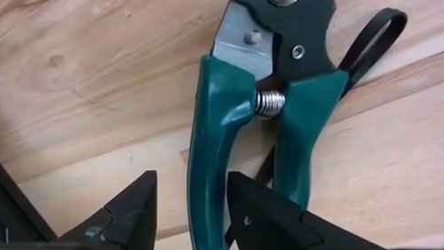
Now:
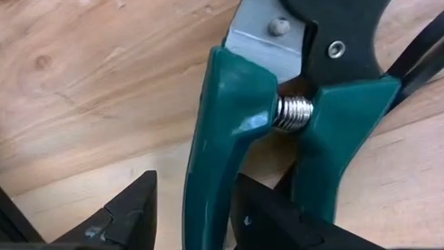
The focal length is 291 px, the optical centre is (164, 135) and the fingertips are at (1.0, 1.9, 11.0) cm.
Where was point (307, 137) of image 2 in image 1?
[282, 122]
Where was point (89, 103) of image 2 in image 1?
[95, 97]
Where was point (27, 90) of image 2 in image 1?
[40, 85]
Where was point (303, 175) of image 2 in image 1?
[281, 156]
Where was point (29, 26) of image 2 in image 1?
[45, 29]
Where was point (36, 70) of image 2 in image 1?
[49, 67]
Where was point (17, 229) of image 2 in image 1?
[24, 213]
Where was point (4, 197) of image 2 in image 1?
[11, 184]
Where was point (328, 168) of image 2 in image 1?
[301, 148]
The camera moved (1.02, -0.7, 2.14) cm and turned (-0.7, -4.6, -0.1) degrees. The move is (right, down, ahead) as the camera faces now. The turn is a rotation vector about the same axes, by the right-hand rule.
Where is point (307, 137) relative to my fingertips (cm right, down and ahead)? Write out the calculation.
Same point in image 1: (282, 122)
Lens distortion: small
With the camera's turn undone = (282, 122) rotated by (0.7, 4.6, 0.1) degrees = (310, 118)
Shift in y = 118 - 137 = -19 px
Pixels from centre = 118 - 135 = -17 px
Depth = (focal length * move down - pixels from centre * move ahead) / shift = (291 * (-0.7) - (-17) * 2.14) / (-19) = (-203.7 - (-36.38)) / (-19) = -167.32 / (-19) = 8.8 cm
Right of the camera = (x - centre x) * depth / focal length = (307 - 164) * 8.8 / 291 = 4.3 cm
Down from the camera = (y - centre y) * depth / focal length = (137 - 135) * 8.8 / 291 = 0.1 cm
From the fingertips = (right, down, depth) - fingertips = (4.3, 0.1, 8.8) - (1.0, 1.9, 11.0) = (3.3, -1.8, -2.2) cm
Between the fingers? no
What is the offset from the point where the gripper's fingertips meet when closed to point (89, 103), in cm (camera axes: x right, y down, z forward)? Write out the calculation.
Same point in image 1: (95, 97)
Lens distortion: small
With the camera's turn undone = (95, 97) rotated by (0.7, 4.6, 0.1) degrees = (119, 94)
Shift in x = 119 - 89 = 30 px
Pixels from centre = 119 - 164 = -45 px
Depth = (focal length * move right - pixels from centre * move ahead) / shift = (291 * 1.02 - (-45) * 2.14) / 30 = (296.82 - (-96.3)) / 30 = 393.12 / 30 = 13.1 cm
Right of the camera = (x - centre x) * depth / focal length = (89 - 164) * 13.1 / 291 = -3.4 cm
Down from the camera = (y - centre y) * depth / focal length = (103 - 135) * 13.1 / 291 = -1.4 cm
From the fingertips = (right, down, depth) - fingertips = (-3.4, -1.4, 13.1) - (1.0, 1.9, 11.0) = (-4.4, -3.3, 2.1) cm
Between the fingers? no
